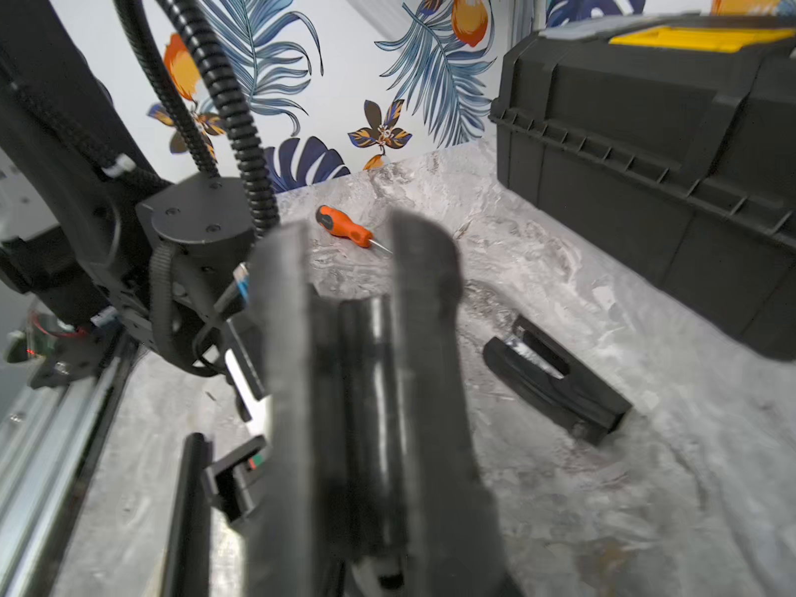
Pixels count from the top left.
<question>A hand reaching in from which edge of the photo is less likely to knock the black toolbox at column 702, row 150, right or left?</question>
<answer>Left</answer>
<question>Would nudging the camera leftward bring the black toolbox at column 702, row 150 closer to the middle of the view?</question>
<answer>No</answer>
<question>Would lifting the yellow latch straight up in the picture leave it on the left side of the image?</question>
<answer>No</answer>
